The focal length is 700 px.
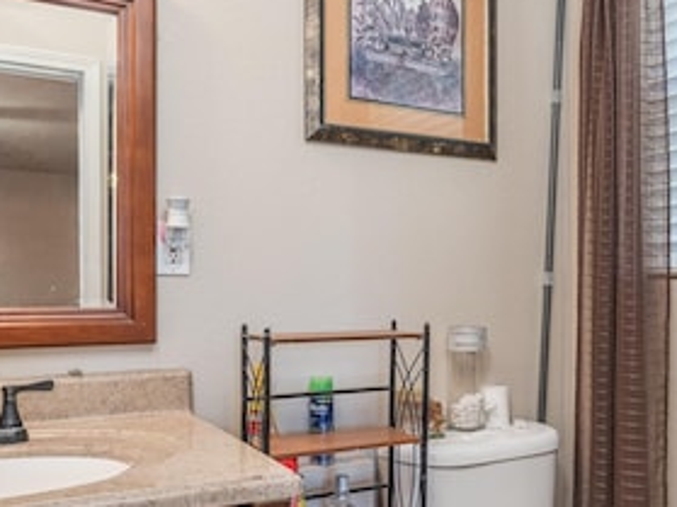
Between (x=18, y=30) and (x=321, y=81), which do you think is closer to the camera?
(x=18, y=30)

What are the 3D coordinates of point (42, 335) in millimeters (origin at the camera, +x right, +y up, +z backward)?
(-544, -154, -1273)

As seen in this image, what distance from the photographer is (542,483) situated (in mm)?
1551

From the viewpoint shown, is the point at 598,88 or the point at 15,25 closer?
the point at 15,25

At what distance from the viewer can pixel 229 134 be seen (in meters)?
1.49

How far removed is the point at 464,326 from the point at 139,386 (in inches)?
31.9

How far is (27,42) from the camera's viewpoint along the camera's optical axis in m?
1.33

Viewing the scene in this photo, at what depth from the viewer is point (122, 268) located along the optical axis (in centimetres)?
135

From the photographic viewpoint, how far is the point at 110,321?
133cm

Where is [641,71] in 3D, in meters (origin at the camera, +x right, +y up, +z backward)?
(0.69, 0.41, -1.61)

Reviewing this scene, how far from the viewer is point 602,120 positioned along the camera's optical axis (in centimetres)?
167

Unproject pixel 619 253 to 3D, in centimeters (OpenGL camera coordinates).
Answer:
(64, 0, -159)

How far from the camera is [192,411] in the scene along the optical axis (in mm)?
1390

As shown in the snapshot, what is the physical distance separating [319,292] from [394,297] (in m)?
0.20

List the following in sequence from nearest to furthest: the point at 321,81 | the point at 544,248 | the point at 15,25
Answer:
the point at 15,25 < the point at 321,81 < the point at 544,248

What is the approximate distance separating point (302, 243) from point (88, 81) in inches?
21.0

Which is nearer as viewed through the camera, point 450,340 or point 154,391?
point 154,391

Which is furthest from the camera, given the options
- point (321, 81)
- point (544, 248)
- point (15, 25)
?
point (544, 248)

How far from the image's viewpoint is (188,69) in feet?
4.77

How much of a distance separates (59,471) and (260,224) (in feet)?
2.13

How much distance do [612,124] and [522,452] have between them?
2.58ft

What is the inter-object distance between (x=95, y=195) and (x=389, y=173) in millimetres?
670

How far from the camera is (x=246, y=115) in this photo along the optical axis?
1.51 meters
